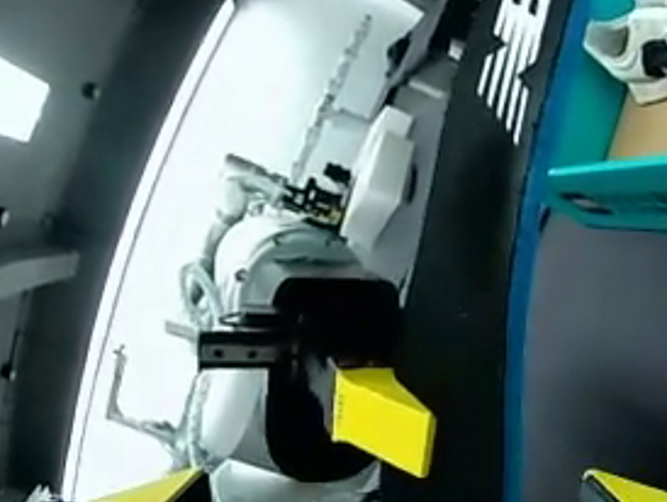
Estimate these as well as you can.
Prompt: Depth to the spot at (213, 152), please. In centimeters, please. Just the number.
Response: 460.7

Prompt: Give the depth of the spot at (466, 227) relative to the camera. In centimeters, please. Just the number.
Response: 13.0

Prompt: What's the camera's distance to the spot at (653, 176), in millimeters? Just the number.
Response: 352

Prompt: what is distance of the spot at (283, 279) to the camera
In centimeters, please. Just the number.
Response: 25.1

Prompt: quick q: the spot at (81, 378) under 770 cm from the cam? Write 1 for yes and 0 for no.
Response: 1

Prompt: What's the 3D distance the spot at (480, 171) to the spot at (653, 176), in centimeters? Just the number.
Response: 31.6

